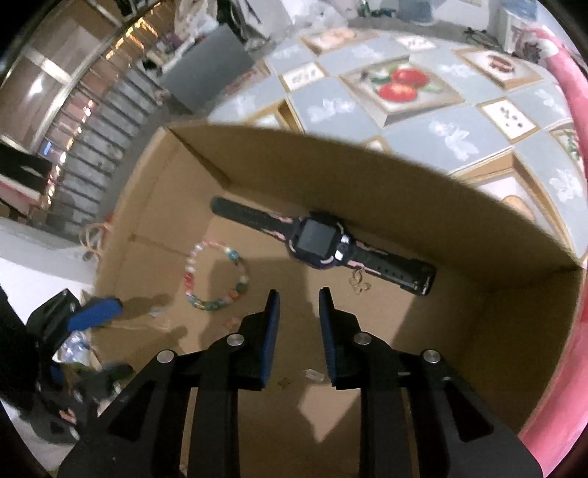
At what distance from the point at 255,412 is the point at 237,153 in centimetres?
22.7

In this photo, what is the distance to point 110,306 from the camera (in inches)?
5.64

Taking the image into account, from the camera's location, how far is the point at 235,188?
0.783ft

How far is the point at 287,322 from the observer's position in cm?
18.9

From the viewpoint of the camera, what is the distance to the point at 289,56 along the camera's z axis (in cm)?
28.1

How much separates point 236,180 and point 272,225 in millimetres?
68

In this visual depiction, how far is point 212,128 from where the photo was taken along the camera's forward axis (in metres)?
0.129

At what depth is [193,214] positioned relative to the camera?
213mm

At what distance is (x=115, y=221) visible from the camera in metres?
0.140

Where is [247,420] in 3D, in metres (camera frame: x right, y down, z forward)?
(-0.052, 0.172, 0.168)

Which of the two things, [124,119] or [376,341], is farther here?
[124,119]

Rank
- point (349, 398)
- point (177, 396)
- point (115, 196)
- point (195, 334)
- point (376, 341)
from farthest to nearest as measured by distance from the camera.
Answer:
point (115, 196) > point (195, 334) > point (349, 398) > point (376, 341) > point (177, 396)

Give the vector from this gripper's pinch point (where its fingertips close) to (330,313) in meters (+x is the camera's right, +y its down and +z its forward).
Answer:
(0.012, -0.006, -0.035)

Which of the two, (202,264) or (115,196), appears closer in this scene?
(202,264)

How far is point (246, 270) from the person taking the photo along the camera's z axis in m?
0.216

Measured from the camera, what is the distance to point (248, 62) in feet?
3.516

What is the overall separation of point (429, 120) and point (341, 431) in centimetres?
30.1

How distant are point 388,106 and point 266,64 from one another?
0.789 feet

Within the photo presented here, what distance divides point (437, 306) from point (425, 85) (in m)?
0.242

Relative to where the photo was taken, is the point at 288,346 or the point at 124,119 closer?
the point at 288,346

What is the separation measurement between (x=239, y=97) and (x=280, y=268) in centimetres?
27.1

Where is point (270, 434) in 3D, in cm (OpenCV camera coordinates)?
(-2.8, 17.9, 15.7)

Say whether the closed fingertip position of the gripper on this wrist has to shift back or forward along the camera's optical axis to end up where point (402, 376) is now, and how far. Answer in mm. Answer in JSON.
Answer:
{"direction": "back", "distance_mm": 66}

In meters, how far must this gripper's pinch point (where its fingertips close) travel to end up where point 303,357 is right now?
0.074

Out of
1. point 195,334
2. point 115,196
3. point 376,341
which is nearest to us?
point 376,341

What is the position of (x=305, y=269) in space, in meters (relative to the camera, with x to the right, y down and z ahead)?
(0.004, 0.022, 0.199)

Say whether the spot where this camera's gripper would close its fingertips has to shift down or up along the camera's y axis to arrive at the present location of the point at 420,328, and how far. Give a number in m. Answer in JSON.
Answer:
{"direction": "down", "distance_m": 0.030}
